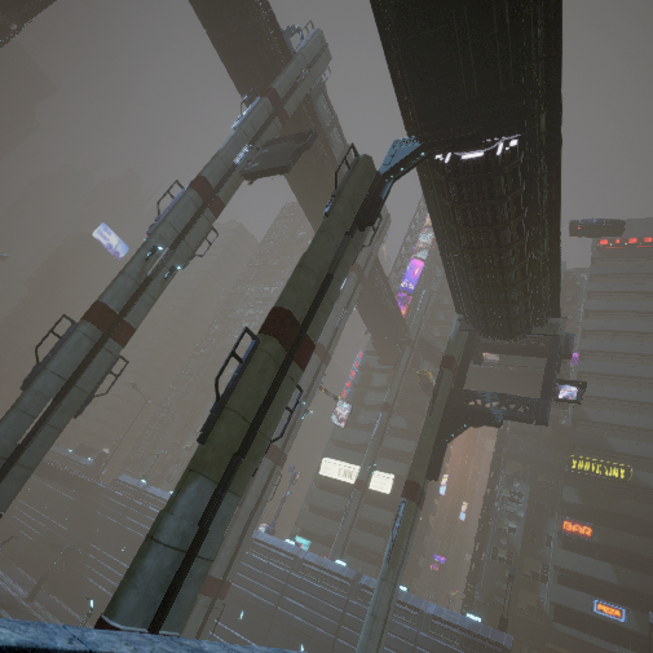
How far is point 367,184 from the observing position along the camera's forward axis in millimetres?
16936

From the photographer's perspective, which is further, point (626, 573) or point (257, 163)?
point (626, 573)

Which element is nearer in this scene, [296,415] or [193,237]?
[193,237]

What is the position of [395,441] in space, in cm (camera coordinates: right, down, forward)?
(878, 1490, 5202)

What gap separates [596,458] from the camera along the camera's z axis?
40.2 metres

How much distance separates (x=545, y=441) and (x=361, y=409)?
23.7 m

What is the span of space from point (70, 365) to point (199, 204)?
1061 cm

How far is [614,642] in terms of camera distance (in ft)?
103

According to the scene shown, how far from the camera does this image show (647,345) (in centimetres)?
4484

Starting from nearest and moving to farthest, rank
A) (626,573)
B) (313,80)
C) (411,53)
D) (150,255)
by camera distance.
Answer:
(411,53) → (150,255) → (313,80) → (626,573)

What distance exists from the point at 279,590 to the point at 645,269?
5499 cm

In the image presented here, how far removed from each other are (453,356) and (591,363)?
91.8 feet

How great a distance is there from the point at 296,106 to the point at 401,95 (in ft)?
47.1

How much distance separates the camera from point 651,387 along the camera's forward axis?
42328mm

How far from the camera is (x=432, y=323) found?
63.0 meters

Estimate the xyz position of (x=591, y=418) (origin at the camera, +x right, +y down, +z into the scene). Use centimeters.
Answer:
(2780, 973, 4242)

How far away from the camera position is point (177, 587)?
382 inches

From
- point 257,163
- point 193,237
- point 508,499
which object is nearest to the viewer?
point 193,237

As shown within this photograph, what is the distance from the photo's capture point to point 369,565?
1727 inches

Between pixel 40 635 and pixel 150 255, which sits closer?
pixel 40 635

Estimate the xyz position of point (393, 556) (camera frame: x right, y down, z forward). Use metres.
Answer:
(3.63, 12.48, 21.45)

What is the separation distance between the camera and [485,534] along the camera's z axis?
42.1 meters

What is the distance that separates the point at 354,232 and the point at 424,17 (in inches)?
283
